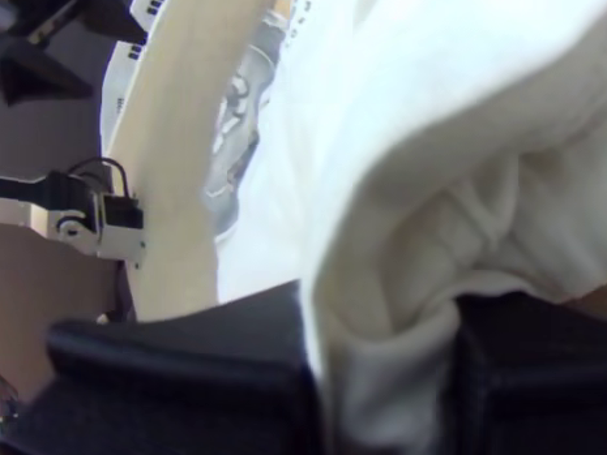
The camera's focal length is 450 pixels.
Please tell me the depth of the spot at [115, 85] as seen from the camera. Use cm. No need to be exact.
107 centimetres

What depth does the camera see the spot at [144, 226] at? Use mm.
568 millimetres

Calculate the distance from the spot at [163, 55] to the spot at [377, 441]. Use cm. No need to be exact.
64 centimetres

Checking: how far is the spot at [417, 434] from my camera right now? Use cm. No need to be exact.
7 centimetres

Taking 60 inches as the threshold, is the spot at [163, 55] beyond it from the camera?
no

